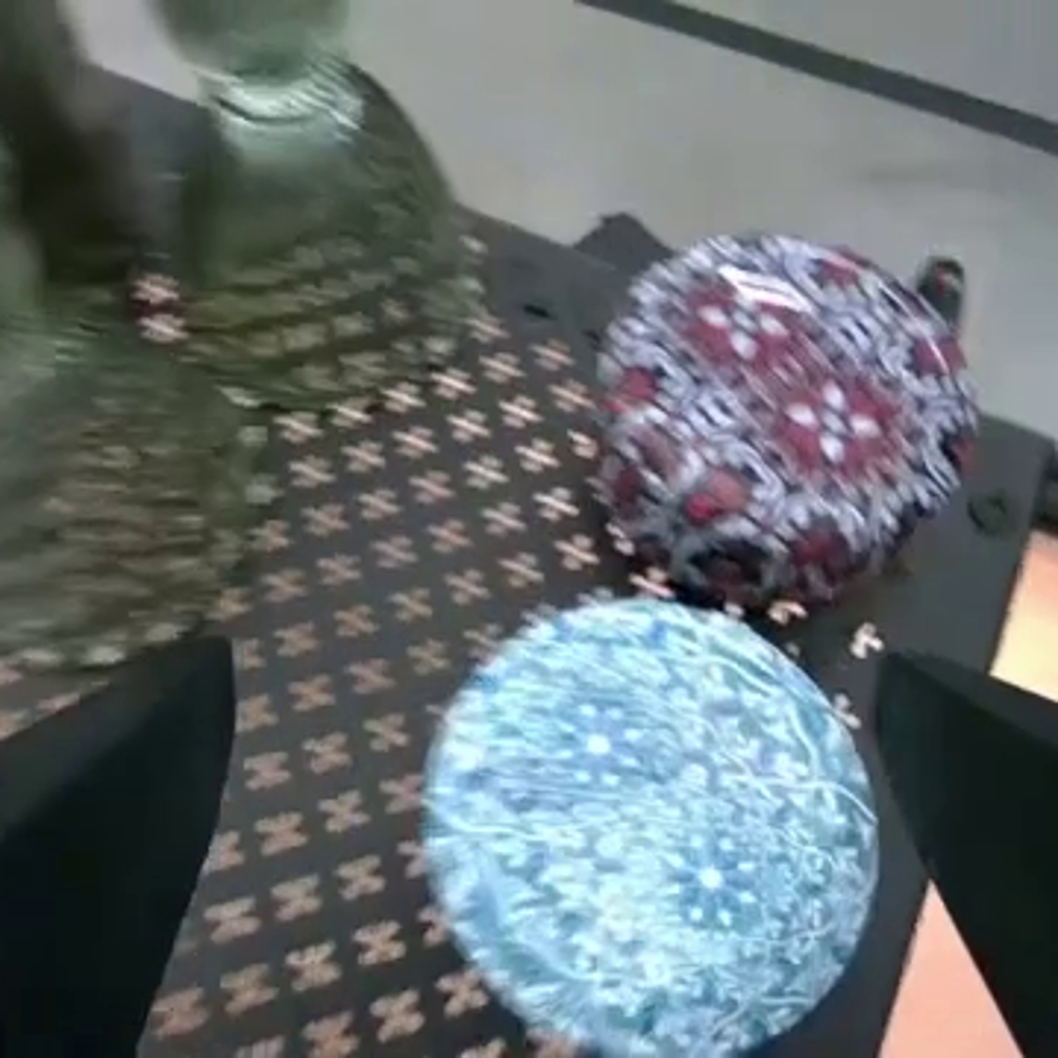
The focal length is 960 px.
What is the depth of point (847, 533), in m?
0.147
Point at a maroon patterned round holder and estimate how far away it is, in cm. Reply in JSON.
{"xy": [789, 395], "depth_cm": 15.7}
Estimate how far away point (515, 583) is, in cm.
18.8
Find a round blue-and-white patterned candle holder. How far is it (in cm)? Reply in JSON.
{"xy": [650, 824], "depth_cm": 13.1}
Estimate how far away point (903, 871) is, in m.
0.163
